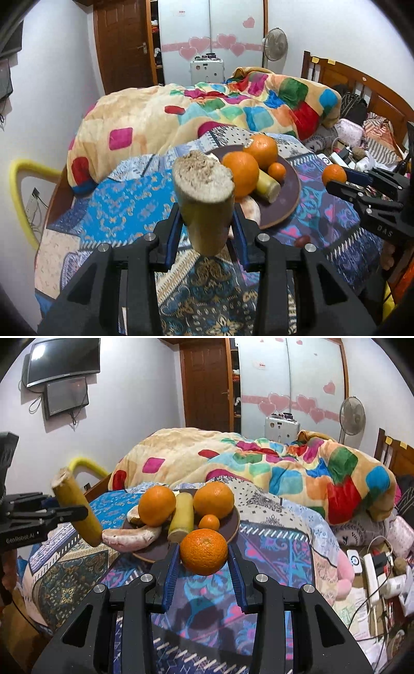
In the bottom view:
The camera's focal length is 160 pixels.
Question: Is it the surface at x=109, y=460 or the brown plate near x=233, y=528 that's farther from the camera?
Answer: the surface at x=109, y=460

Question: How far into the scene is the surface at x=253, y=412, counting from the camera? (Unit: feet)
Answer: 5.3 feet

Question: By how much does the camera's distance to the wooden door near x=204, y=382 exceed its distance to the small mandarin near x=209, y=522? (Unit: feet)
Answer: 5.7 feet

